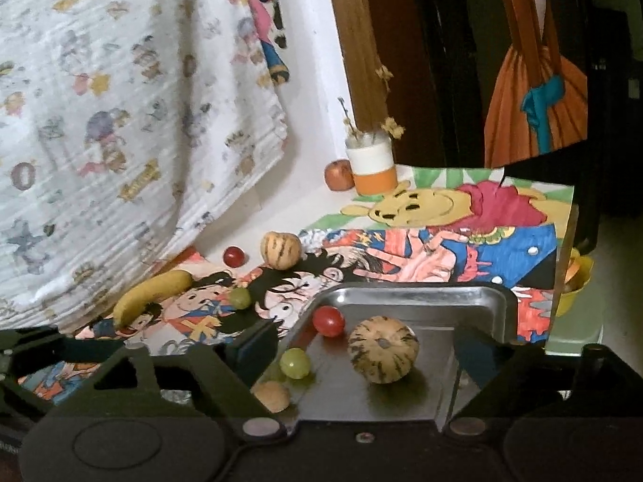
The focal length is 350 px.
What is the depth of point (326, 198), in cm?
67.3
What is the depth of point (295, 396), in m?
0.262
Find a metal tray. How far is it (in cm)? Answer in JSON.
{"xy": [423, 296], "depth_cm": 33.7}
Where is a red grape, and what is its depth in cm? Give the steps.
Position in the image: (329, 320)
Endpoints: (328, 305), (328, 338)
Size in the image = 338 - 305 = 33 px
True size ≈ 3.0 cm
Distance = focal length * true size / size in the image = 350 * 3.0 / 33 = 31.8 cm
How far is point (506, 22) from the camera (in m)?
0.778
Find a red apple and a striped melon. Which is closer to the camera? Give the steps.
Red apple: pixel (339, 175), depth ≈ 67.0 cm
Striped melon: pixel (383, 354), depth ≈ 23.9 cm
Comparison: 23.9 < 67.0
Closer: striped melon
